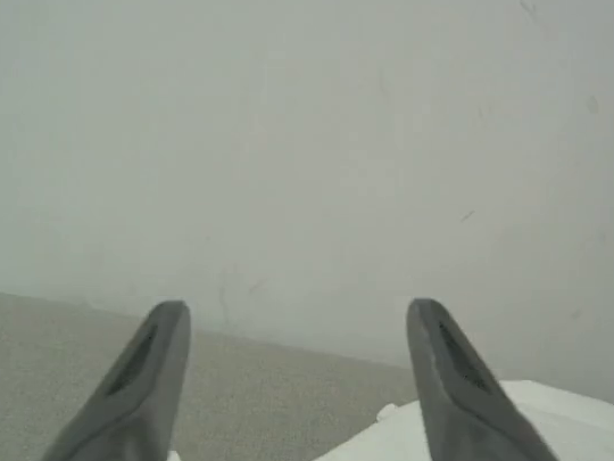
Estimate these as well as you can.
- Along the viewing direction, how far away is pixel (245, 302)? Reply in plain English.
- About 0.61 meters from the camera.
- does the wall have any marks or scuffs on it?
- Yes, a few faint ones
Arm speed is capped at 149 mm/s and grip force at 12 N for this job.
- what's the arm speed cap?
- 149 mm/s
- depth from camera for the plain off-white wall seen at (323, 68)
Reply in plain English.
- The plain off-white wall seen at (323, 68) sits about 0.53 meters away.
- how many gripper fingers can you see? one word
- Two
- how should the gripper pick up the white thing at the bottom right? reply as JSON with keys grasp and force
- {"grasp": "pinch a raised edge or corner", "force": "light"}
- which is nearer, pixel (51, 400) or pixel (15, 36)
Reply in plain English.
- Pixel (51, 400), I think.
